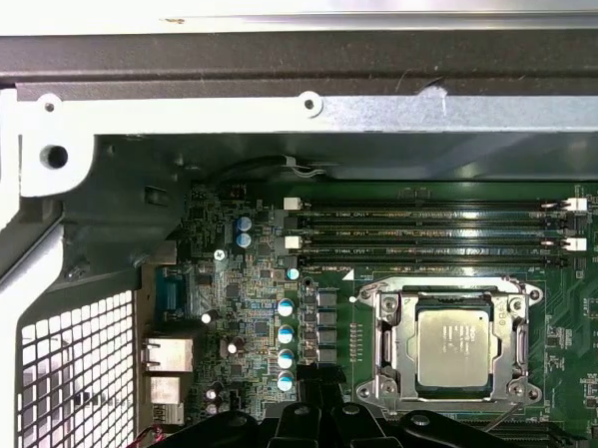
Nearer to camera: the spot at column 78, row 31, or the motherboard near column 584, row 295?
the spot at column 78, row 31
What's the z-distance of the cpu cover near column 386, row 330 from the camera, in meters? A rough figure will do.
about 0.22 meters
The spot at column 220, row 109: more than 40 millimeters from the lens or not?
yes
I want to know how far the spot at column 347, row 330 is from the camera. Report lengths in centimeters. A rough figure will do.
about 22 centimeters
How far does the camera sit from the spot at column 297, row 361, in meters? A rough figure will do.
about 0.22 meters
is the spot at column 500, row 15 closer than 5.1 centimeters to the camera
no
